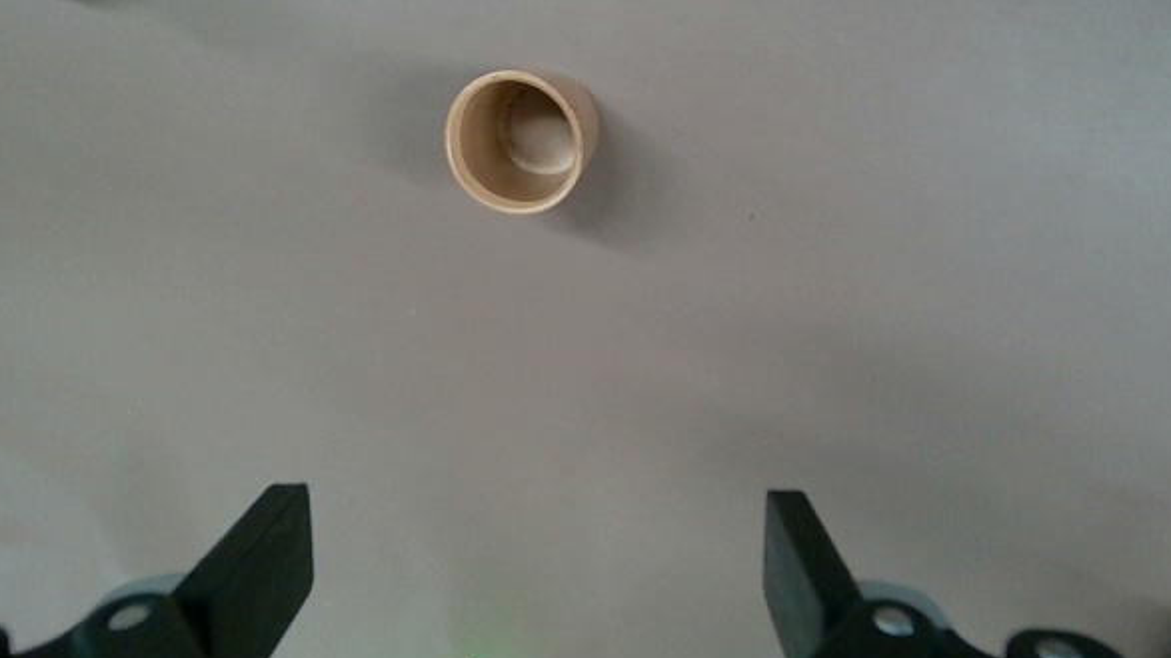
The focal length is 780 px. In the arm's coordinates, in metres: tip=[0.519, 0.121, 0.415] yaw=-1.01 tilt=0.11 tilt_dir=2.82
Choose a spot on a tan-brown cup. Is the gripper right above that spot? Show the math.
Tan-brown cup: at (522, 131)
Spot straight below the gripper: (622, 203)
Error right in the picture ≈ -0.069 m
Error up in the picture ≈ 0.055 m
Picture right, in the arm's axes = (cos(yaw), sin(yaw)) = (cos(-1.01), sin(-1.01)) = (0.532, -0.847)
Picture up, in the arm's axes = (-sin(yaw), cos(yaw)) = (0.847, 0.532)
Move = error right × picture right + error up × picture up = -0.069 × (0.532, -0.847) + 0.055 × (0.847, 0.532) = (0.010, 0.088) m
New position = tip + move = (0.519, 0.121) + (0.010, 0.088) = (0.529, 0.209) m
Length of the move = √(0.010² + 0.088²) = 0.089 m
Lined up (within 0.02 m)? 0.089 ≥ 0.02, so no
